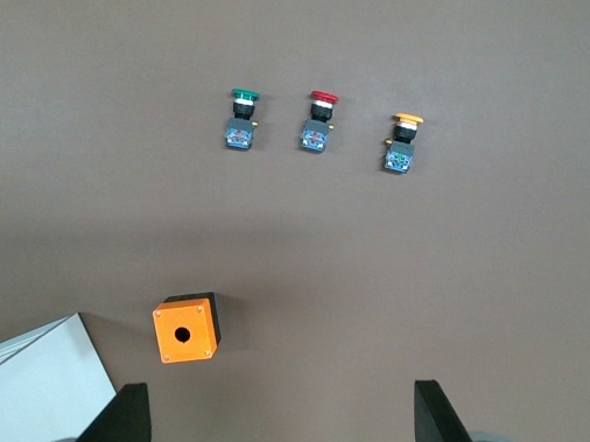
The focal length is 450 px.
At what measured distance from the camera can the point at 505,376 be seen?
68.0 centimetres

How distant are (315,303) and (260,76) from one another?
0.339 meters

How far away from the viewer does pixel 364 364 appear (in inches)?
27.11

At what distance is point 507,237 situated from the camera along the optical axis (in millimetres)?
649

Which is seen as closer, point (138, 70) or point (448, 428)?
point (448, 428)

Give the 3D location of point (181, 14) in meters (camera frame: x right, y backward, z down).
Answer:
(-0.157, -0.628, -0.285)

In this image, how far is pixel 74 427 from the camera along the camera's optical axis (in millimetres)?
588

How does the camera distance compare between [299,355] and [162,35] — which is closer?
[162,35]

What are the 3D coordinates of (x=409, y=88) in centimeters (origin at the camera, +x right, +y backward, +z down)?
(16.1, -62.7, -18.6)

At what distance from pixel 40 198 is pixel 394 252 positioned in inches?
20.84

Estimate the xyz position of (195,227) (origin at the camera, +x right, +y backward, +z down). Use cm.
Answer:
(-14.6, -67.1, 1.0)

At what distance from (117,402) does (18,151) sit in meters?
0.656

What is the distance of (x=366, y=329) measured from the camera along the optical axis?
0.680 meters

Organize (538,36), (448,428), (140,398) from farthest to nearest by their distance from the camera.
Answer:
1. (538,36)
2. (140,398)
3. (448,428)

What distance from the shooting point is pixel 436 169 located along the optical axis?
64.1 centimetres

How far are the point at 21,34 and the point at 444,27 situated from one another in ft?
1.934

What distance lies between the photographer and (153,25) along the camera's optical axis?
0.632m

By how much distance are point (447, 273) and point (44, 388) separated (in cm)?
56.0

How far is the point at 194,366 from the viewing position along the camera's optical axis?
0.703 metres

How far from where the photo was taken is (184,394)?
2.332 feet

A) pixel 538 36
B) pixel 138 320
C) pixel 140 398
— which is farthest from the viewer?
pixel 138 320

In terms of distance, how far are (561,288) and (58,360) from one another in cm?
72.0

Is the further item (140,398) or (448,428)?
(140,398)
